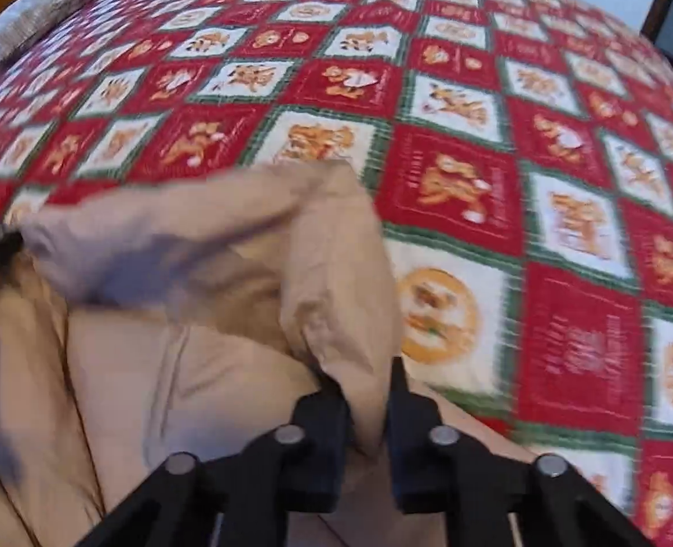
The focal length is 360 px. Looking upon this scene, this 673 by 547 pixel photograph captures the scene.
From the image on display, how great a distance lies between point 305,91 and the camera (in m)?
0.274

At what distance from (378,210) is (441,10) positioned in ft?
1.340

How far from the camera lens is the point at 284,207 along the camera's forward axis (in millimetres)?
130

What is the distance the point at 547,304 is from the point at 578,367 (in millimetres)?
41

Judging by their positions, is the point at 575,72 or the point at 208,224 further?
the point at 575,72

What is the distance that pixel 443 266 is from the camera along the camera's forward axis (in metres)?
0.192

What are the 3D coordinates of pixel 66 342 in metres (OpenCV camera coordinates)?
(-0.151, 0.037, 0.154)

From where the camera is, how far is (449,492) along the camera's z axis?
61 mm

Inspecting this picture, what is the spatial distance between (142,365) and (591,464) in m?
0.229

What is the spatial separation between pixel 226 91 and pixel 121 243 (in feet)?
0.706

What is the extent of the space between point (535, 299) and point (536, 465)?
0.141 meters

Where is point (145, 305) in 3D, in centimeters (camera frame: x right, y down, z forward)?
(-9.1, 1.5, 15.1)

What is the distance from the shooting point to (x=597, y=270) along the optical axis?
18.7 centimetres

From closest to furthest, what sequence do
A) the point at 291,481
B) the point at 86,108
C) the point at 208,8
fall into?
the point at 291,481 → the point at 86,108 → the point at 208,8

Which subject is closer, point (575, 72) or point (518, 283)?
point (518, 283)

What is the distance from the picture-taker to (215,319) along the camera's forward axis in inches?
5.71

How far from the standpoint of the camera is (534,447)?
14.2cm

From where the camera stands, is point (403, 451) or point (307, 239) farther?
point (307, 239)

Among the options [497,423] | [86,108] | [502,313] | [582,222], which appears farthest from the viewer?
[86,108]

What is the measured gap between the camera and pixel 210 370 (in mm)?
121

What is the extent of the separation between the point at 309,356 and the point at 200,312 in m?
0.064

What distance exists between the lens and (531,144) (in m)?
0.243

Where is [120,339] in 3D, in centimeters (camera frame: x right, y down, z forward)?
(-10.4, 3.1, 14.7)
